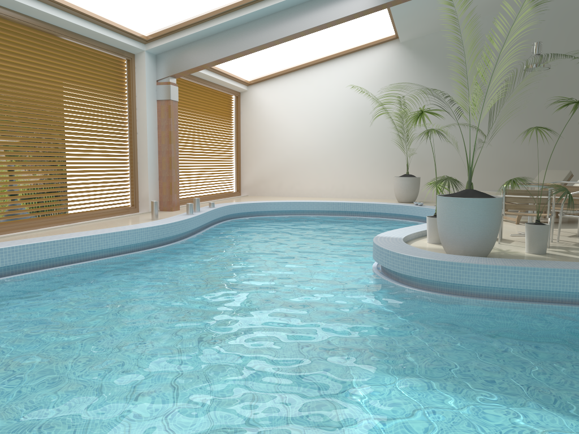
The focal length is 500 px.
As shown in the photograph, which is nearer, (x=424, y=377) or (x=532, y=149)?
(x=424, y=377)

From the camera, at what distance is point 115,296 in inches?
183

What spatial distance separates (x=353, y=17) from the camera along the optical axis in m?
8.81

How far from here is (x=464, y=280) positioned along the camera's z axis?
4.63m

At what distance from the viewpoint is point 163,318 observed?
4000 mm

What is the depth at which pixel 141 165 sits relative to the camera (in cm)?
968

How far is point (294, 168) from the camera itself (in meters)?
14.4

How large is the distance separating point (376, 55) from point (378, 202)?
4.41m

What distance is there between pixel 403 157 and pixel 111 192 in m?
7.70

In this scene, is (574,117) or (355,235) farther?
(574,117)

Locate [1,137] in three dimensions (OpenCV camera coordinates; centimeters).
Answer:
(-397, -110, 692)

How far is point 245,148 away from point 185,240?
715cm

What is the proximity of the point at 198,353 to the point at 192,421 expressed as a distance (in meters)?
0.87

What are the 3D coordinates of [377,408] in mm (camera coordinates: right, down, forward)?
(451, 975, 2554)

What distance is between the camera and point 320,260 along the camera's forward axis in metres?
6.43

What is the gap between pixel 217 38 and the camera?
9.38 meters

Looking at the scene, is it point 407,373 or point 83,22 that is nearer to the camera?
point 407,373

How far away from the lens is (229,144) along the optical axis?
14.6 metres

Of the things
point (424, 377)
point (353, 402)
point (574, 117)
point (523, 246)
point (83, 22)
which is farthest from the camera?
point (574, 117)

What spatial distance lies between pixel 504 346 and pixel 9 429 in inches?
118

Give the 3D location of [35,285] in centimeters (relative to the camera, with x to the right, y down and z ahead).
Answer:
(-256, 69, 506)

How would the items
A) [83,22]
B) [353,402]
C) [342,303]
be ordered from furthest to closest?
[83,22] → [342,303] → [353,402]

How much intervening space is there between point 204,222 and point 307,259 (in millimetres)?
3130
